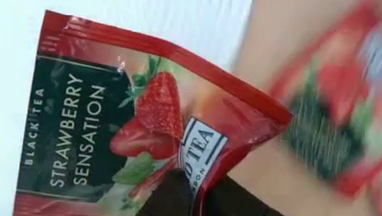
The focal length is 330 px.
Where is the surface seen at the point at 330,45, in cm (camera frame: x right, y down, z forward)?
(6.2, -2.8, 15.4)

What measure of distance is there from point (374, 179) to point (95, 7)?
0.16 metres

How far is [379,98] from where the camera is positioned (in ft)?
0.50

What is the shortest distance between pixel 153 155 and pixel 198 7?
0.279ft

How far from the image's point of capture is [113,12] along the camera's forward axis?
166mm

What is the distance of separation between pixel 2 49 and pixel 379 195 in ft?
0.67

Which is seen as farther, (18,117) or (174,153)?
(18,117)

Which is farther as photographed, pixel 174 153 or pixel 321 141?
pixel 321 141

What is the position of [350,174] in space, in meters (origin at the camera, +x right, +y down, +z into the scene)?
(0.072, 0.030, 0.154)

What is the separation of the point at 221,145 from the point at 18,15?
0.468 ft

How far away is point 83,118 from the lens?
0.349ft

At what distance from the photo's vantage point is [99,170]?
0.359 feet

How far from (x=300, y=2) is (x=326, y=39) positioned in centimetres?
2.1

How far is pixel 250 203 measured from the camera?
0.257 ft

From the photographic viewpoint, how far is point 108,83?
4.15 inches

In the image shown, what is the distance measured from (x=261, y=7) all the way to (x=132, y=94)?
87 mm

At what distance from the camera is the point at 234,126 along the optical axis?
9.2 centimetres

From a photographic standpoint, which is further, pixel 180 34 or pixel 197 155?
pixel 180 34

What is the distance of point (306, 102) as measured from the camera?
0.512 feet

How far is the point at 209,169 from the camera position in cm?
9.2

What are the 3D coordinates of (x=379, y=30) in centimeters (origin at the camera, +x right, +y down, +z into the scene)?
(8.1, -3.3, 15.1)
